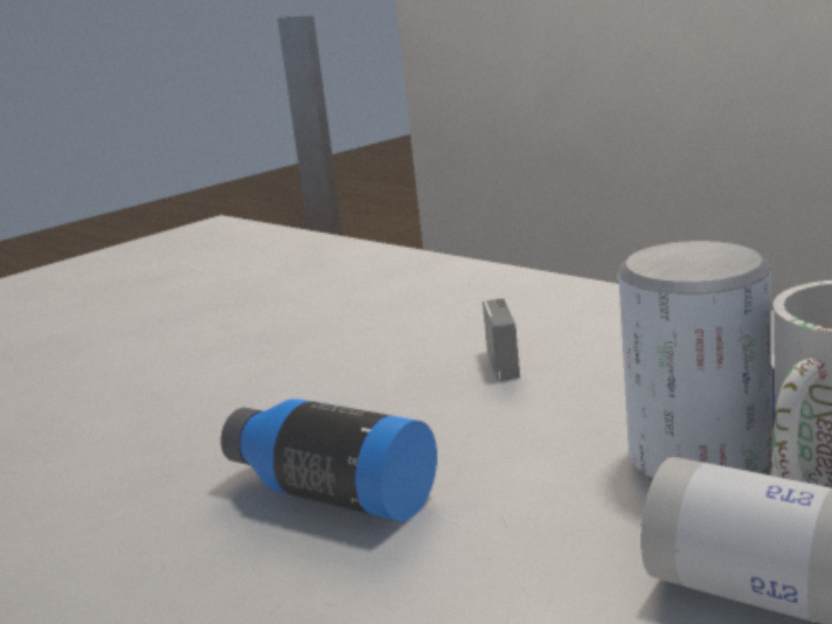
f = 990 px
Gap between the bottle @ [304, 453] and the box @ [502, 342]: 13 centimeters
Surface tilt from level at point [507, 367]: 90°
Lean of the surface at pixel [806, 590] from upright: 0°
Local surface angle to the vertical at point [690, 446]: 0°
